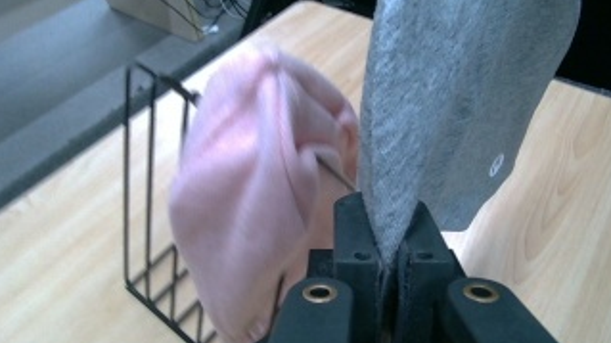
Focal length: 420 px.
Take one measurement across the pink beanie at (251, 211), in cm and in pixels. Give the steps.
Real size ≈ 15.9 cm
Endpoints: (212, 323), (304, 64)
Size in pixels = √((304 − 212)² + (323 − 64)²) = 275 px
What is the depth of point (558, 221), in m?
0.389
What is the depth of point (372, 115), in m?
0.088
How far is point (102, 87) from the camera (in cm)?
149.5
